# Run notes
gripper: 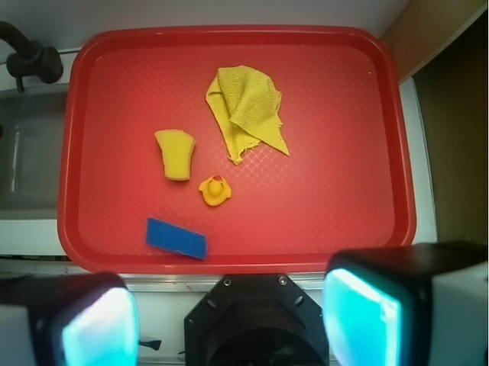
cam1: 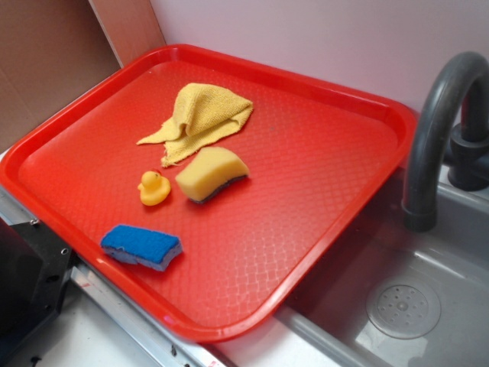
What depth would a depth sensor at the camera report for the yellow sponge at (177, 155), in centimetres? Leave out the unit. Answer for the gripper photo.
27.3

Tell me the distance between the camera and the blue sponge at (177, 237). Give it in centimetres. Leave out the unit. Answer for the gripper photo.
26.9

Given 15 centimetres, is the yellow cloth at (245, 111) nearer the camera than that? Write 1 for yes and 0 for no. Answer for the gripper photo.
0

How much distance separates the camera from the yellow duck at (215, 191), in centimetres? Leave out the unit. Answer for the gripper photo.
27.5

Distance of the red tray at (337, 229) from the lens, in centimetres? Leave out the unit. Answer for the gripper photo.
29.1

